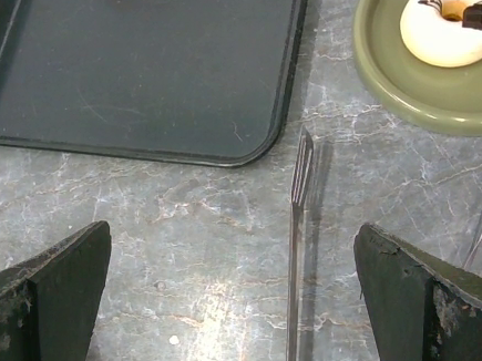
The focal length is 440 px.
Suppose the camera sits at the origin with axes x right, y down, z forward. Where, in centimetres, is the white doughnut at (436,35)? (13.6, -10.0, 29.4)
